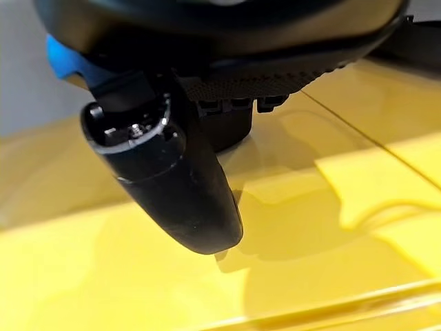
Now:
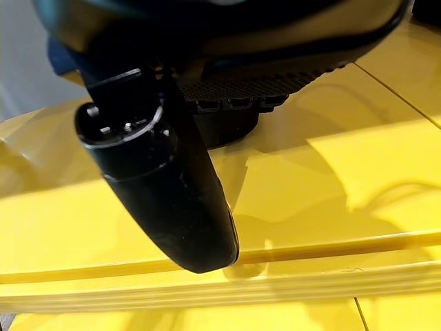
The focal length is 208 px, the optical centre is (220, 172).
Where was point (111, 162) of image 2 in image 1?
on the gripper
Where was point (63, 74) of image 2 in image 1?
on the gripper
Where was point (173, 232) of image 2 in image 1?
on the gripper
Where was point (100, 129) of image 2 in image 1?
on the gripper
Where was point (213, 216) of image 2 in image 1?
on the gripper
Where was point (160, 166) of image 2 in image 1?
on the gripper
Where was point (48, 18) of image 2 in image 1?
on the gripper
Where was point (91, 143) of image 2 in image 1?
on the gripper
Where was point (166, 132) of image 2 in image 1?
on the gripper
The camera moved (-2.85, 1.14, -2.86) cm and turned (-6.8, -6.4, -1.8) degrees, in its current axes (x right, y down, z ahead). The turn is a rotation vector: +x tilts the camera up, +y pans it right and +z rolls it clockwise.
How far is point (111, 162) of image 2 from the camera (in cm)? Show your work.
In image 1: it moves with the camera, so can't triangulate
Depth ≈ 5.0 cm
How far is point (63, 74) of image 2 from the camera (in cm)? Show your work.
In image 1: it moves with the camera, so can't triangulate
Depth ≈ 5.4 cm
